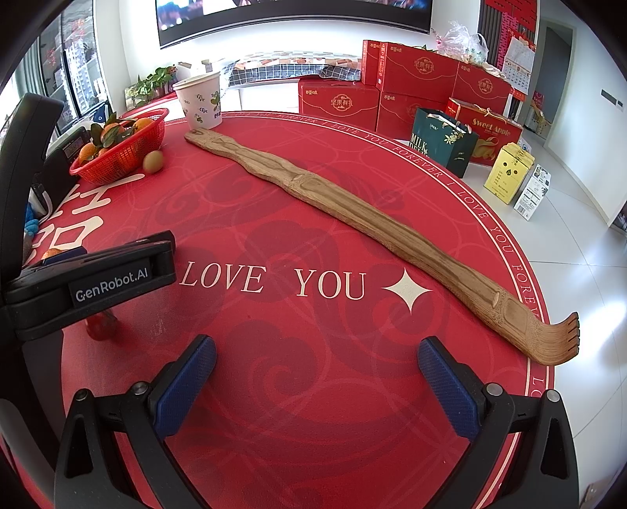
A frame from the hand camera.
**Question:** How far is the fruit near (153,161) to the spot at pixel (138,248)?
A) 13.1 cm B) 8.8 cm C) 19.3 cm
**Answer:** C

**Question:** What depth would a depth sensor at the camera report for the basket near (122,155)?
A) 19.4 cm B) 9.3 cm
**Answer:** A

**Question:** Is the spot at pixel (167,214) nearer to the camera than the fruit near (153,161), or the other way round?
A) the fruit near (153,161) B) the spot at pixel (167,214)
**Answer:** B

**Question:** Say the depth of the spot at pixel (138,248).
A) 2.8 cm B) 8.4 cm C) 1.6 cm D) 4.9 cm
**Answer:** B

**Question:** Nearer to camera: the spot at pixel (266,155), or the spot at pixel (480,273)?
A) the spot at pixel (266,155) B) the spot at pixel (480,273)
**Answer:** B

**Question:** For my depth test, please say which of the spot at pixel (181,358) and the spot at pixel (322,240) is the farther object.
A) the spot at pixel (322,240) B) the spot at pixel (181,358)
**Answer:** A

